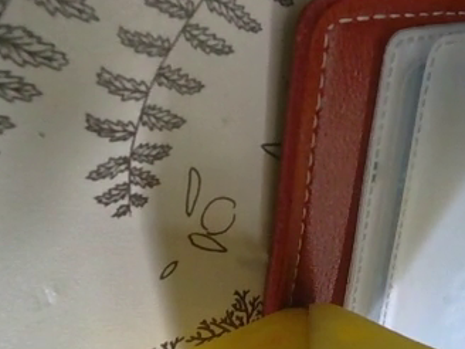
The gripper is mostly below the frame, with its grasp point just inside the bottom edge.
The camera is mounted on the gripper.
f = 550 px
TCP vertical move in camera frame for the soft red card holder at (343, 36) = Up
